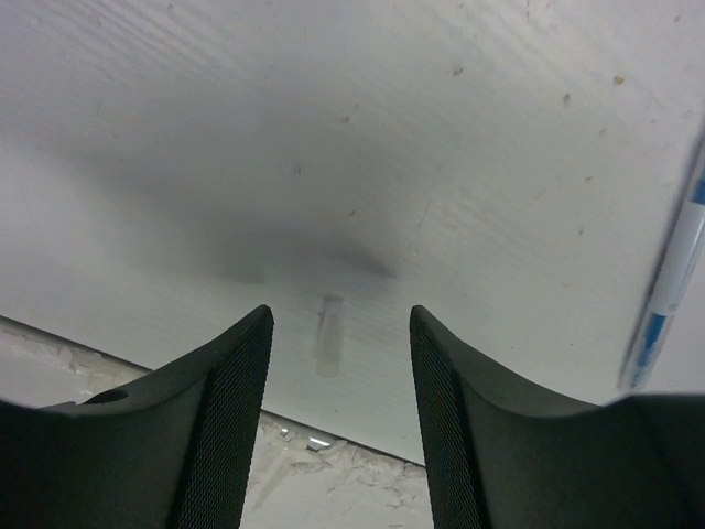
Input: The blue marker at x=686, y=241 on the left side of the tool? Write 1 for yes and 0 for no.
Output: 0
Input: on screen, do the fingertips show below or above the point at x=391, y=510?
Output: above
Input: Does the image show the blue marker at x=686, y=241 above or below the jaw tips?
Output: above
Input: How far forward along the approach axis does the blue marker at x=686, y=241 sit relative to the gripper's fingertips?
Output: 0.033 m
